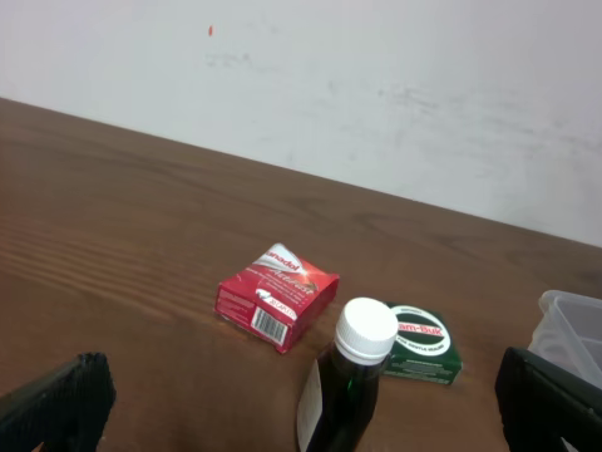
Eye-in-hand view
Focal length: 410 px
Need to move the gripper toward the white cap @ (x=369, y=322) — which way sideways should it go? right
Is it more than 300 mm in a straight line from the gripper's fingertips to the bottle @ (x=340, y=389)? True or false? false
Based on this photo, does the end effector appear left of the red box @ (x=274, y=296)? True or false? false
If the gripper picked up the red box @ (x=274, y=296), would it bring it closer to the camera or farther from the camera to place it at the bottle @ (x=340, y=389)? closer
Relative to the red box @ (x=274, y=296), is the white cap @ (x=369, y=322) farther from or closer to the camera? closer
in the photo, does the bottle @ (x=340, y=389) have to go down or up to get to the red box @ (x=274, y=296)? up
